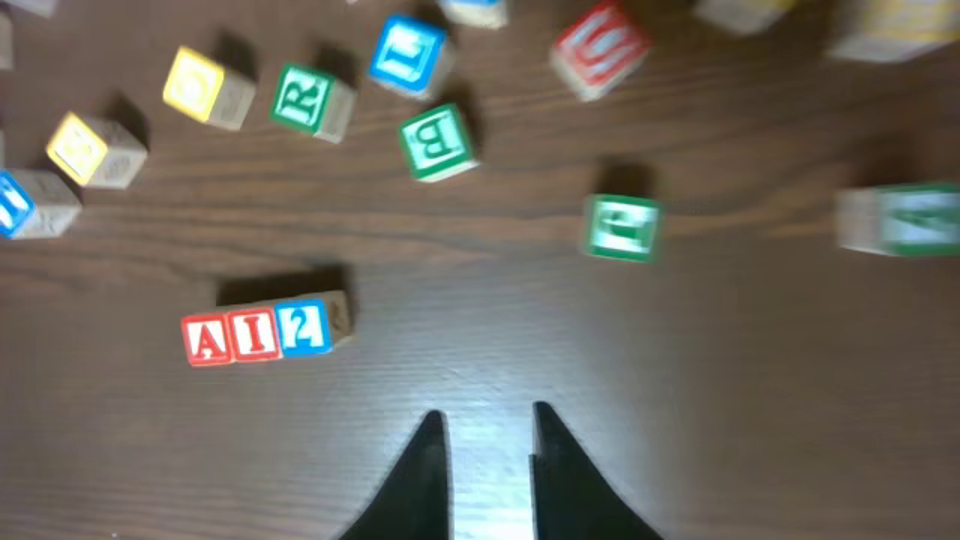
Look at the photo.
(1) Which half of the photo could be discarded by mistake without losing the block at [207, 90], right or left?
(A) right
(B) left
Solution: (A)
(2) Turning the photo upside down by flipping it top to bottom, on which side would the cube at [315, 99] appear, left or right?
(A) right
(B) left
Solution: (B)
